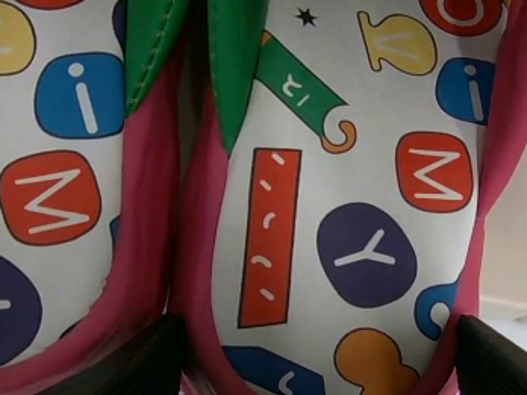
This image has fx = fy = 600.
Moving the floor flip-flop @ column 14, row 147 over to the pink flip-flop @ column 386, row 29 requires a horizontal shift in the frame to the right.
Sliding the floor flip-flop @ column 14, row 147 over to the pink flip-flop @ column 386, row 29 would move it in the image in this vertical direction: up.
